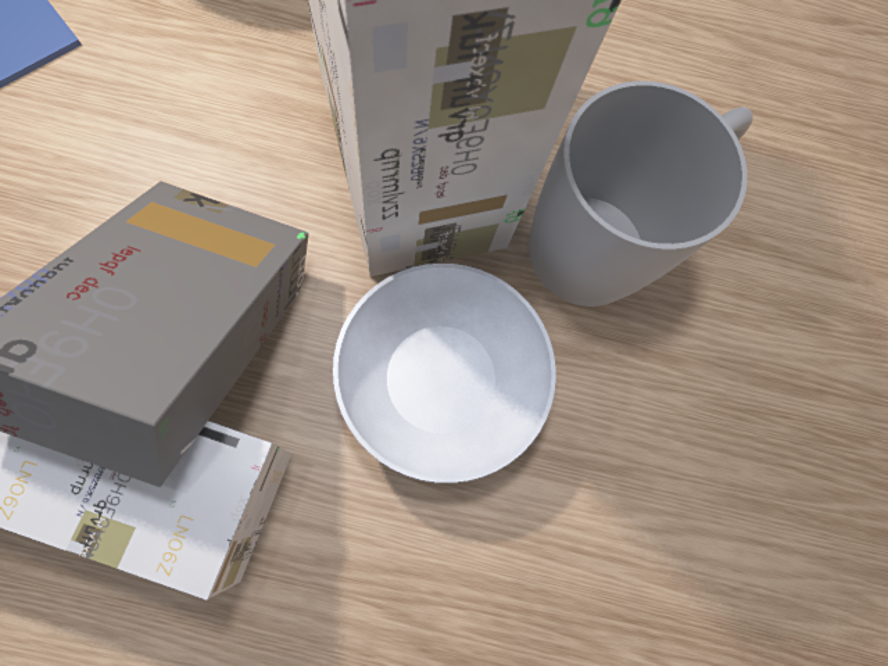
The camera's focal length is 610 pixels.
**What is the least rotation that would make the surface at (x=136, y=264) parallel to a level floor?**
34 degrees

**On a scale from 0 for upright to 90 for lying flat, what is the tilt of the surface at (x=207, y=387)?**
0 degrees

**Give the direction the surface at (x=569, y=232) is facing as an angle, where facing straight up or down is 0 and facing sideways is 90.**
89 degrees

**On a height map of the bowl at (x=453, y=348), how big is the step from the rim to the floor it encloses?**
2.7 centimeters

